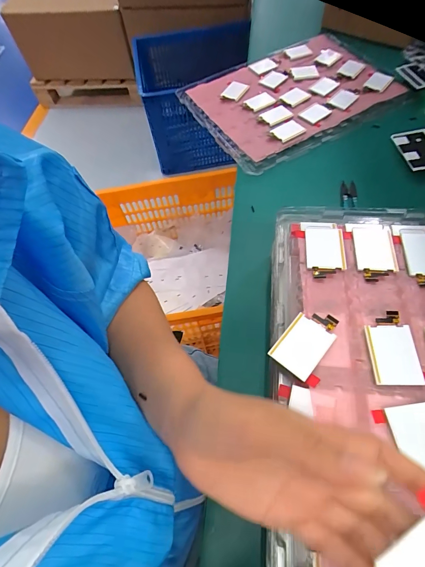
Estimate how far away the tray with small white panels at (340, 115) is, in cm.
57.9
